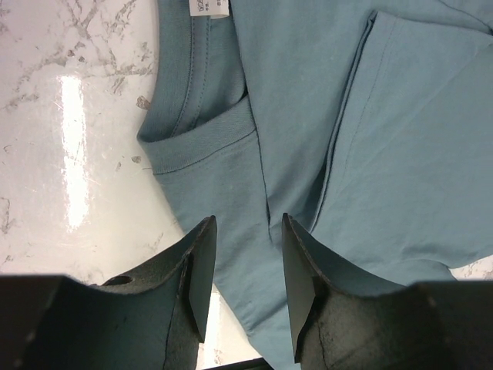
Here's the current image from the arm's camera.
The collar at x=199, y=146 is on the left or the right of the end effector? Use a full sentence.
Compared with the jaws, the collar at x=199, y=146 is off to the left.

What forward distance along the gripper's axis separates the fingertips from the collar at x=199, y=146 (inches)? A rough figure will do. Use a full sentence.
Only counting the approach direction, the collar at x=199, y=146 is forward of the fingertip plane by 2in.

